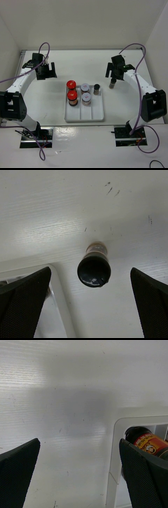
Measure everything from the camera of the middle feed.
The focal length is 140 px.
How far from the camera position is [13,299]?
0.283 ft

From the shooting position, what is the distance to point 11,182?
25.0 centimetres

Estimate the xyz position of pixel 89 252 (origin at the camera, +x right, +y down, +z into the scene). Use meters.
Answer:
(0.008, -0.003, 0.197)

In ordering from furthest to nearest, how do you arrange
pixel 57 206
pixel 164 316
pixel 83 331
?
pixel 83 331
pixel 57 206
pixel 164 316

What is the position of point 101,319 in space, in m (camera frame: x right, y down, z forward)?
(0.039, 0.145, 0.300)

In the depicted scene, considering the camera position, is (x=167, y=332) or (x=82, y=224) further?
(x=82, y=224)

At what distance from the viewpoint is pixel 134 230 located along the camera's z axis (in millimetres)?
243

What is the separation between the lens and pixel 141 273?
118 mm

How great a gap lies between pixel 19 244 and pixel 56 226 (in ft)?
0.279

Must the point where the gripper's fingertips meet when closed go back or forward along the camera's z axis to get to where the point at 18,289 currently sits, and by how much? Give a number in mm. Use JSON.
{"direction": "back", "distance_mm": 57}

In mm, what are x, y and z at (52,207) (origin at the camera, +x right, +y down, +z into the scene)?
(-57, -84, 252)

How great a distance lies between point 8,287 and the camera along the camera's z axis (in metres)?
0.094

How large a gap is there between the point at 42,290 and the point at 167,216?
23.3 centimetres

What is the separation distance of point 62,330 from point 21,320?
10.02 inches

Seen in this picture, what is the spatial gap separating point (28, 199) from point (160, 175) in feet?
0.759

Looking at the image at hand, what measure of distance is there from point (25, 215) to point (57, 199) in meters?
0.068

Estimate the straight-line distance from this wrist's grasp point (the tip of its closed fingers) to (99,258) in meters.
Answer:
0.020

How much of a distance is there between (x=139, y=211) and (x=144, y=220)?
0.74 inches

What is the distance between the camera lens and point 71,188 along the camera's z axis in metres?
0.239

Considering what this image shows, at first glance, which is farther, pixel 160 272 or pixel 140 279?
pixel 160 272

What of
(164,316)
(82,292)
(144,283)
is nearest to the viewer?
(164,316)

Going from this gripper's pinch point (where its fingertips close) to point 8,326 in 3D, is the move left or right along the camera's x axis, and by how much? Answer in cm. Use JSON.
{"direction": "left", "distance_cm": 5.0}

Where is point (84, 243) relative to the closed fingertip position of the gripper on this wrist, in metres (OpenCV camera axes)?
(-0.005, -0.038, 0.112)

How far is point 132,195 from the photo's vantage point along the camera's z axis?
229 millimetres

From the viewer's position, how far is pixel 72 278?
28.3 cm

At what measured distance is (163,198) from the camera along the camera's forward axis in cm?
22.3

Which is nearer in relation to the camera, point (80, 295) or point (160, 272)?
point (160, 272)
